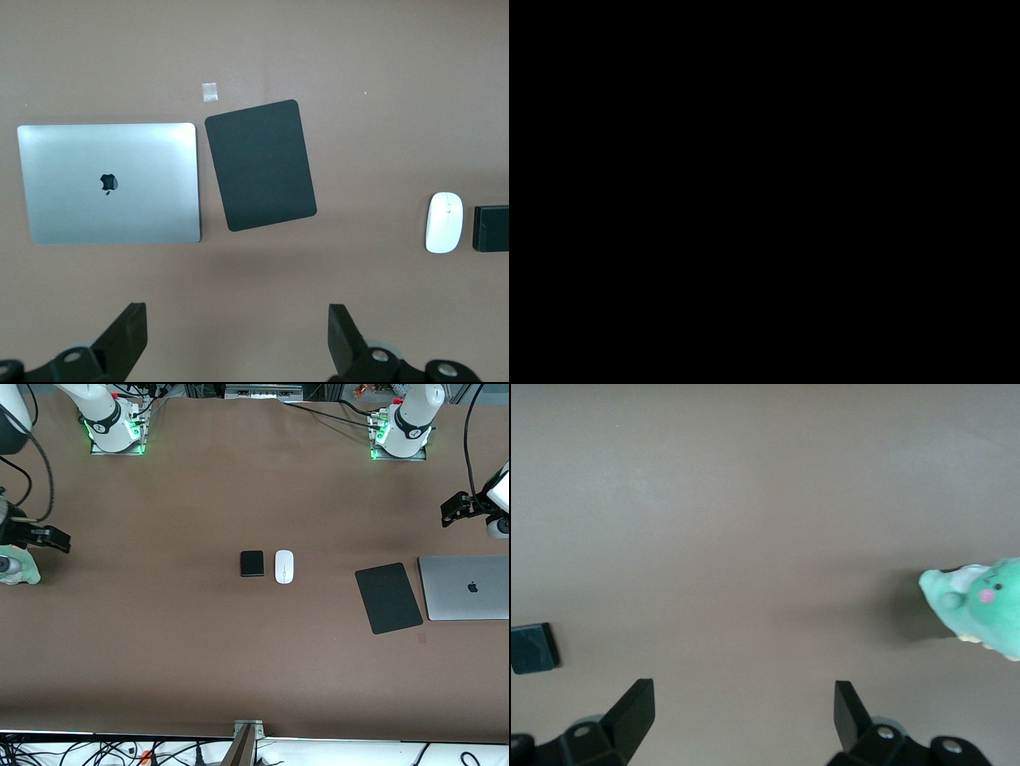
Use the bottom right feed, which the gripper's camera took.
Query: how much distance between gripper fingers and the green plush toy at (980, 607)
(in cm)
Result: The Euclidean distance from the gripper fingertips to the green plush toy at (980, 607) is 35.3 cm.
